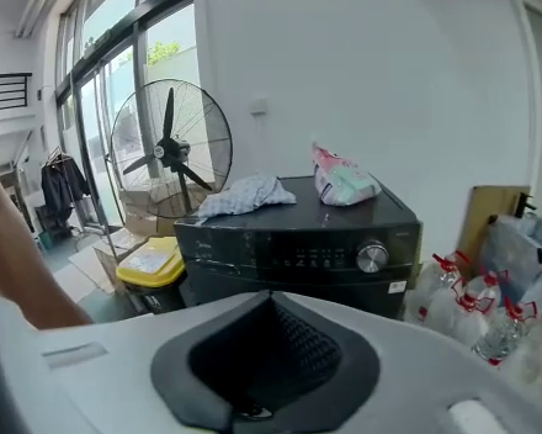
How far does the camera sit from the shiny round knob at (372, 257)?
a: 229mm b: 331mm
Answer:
b
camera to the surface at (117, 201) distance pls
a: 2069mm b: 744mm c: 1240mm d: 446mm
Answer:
a
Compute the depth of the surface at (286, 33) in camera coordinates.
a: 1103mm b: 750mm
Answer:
b
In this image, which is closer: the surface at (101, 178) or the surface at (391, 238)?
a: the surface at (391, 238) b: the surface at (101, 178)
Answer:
a
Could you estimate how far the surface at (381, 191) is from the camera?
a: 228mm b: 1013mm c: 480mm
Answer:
c
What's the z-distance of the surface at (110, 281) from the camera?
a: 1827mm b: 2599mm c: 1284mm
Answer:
c
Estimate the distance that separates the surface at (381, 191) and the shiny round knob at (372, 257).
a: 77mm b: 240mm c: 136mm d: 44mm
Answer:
b
